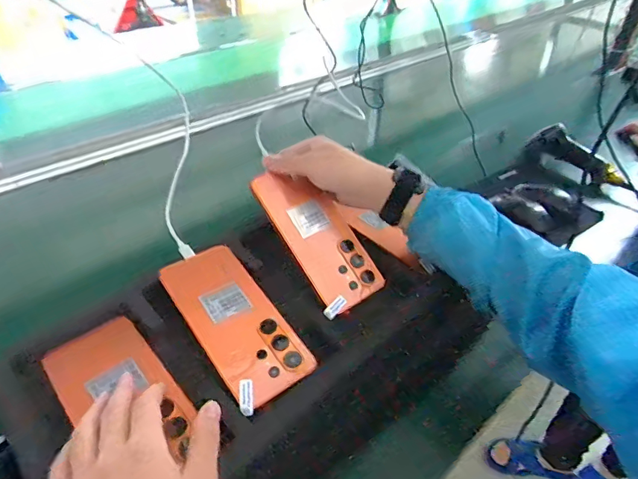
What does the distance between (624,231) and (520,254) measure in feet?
1.67

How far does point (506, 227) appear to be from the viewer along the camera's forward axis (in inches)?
16.55

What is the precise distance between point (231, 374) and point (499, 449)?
3.364 feet

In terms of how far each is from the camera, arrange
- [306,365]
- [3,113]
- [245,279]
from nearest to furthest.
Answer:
[306,365] < [245,279] < [3,113]

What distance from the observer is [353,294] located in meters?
0.45

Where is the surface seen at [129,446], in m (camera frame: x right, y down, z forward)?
(-0.123, 0.134, 0.281)

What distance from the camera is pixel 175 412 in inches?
13.50

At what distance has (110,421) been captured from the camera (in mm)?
303

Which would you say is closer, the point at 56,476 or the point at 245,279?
the point at 56,476

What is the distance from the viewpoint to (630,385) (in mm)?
356

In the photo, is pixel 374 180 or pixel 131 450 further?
pixel 374 180

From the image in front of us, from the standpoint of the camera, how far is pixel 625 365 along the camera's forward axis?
35.5cm

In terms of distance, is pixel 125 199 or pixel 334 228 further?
pixel 125 199

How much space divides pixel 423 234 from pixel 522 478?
971 mm

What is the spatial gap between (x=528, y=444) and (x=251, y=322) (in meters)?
1.02

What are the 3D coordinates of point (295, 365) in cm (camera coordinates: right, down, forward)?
(-2.1, 11.2, 38.3)

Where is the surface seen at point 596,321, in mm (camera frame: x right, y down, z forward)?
(235, 70, 366)

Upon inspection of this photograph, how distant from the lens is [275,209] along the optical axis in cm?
45.4

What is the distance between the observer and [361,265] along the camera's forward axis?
0.46m

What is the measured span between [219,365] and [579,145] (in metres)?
0.80

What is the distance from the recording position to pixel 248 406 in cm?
35.1

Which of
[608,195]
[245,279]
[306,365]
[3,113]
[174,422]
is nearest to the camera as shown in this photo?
[174,422]
